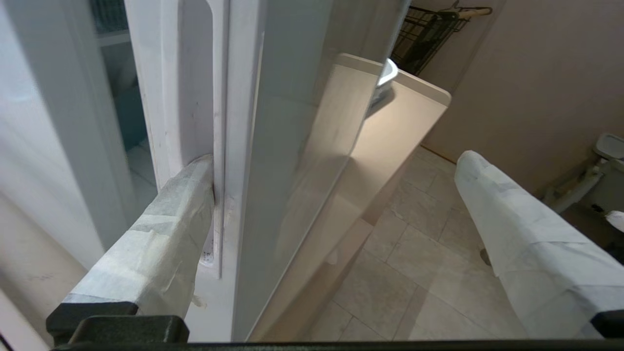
Of pixel (474, 120) and pixel (243, 177), the one with the larger depth is pixel (474, 120).
The distance from pixel (598, 104) to pixel (474, 120) is 0.6 m.
The distance from the camera to pixel (442, 241) is 1.7 m.
The z-distance from the camera to pixel (549, 55) is 1.6 m.
From where the picture was taken, pixel (538, 88) is about 1.7 m away.
In this image, the depth of pixel (598, 104) is roughly 1.6 m.
The z-distance from the camera to pixel (548, 92) is 1.6 m.
